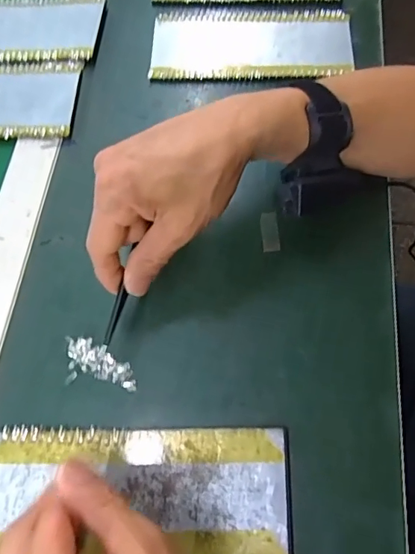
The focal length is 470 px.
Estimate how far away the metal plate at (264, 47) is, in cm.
47.6
